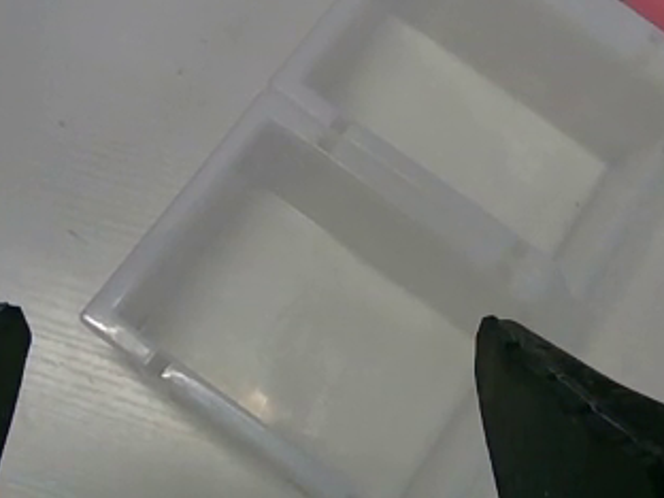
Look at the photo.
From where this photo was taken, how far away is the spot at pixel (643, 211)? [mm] The camera is 397 millimeters from the spot at pixel (643, 211).
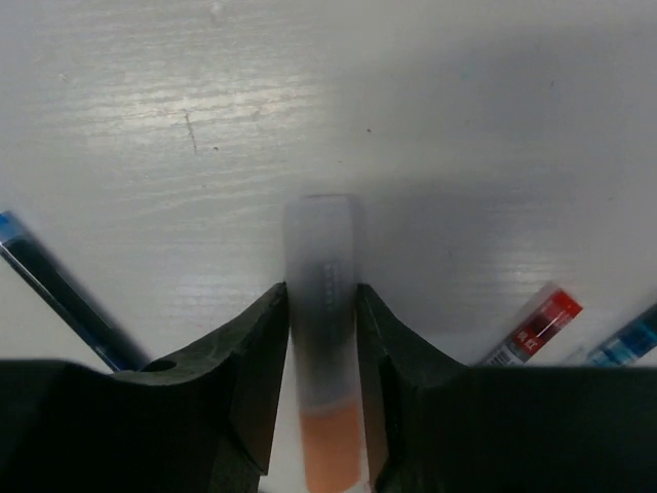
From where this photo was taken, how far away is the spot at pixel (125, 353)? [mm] The camera is 163 millimeters from the spot at pixel (125, 353).
